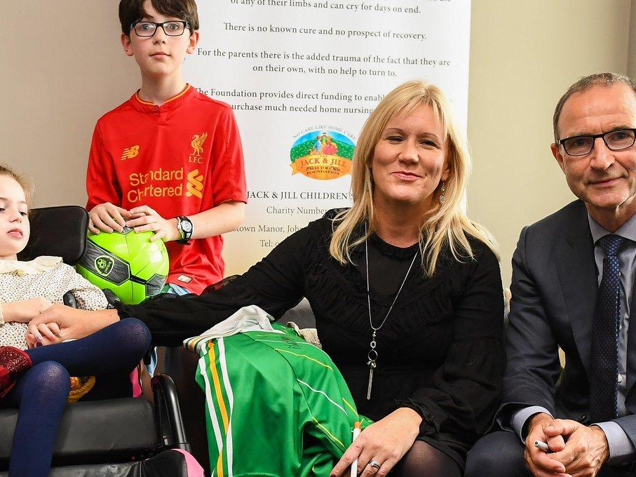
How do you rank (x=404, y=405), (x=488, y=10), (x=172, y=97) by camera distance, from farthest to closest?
(x=488, y=10) → (x=172, y=97) → (x=404, y=405)

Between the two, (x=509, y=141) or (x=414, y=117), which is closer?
(x=414, y=117)

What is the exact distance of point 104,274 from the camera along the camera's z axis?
2.45 m

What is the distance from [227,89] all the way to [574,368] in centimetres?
168

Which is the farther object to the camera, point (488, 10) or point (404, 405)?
point (488, 10)

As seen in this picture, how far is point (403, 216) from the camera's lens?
91.3 inches

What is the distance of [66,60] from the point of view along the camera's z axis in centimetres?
333

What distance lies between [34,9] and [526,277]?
7.00ft

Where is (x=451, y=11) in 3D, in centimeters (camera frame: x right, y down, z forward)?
(52, -89, 351)

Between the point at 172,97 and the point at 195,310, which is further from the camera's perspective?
the point at 172,97

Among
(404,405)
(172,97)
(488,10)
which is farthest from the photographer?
(488,10)

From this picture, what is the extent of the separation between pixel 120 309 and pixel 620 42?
2.73 metres

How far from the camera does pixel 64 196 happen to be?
3.38 meters

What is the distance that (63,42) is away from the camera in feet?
10.9

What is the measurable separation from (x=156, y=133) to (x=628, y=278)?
155cm

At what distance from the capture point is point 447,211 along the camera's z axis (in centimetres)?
229

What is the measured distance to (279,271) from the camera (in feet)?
7.73

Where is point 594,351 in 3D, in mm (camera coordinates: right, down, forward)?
(647, 264, 2076)

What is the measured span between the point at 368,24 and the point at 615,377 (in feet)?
6.06

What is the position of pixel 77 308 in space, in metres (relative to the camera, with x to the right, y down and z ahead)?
(-0.64, 0.19, 2.30)

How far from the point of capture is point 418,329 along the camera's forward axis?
7.12 ft

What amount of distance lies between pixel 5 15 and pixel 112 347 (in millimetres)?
1746

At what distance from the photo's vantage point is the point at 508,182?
3.91m
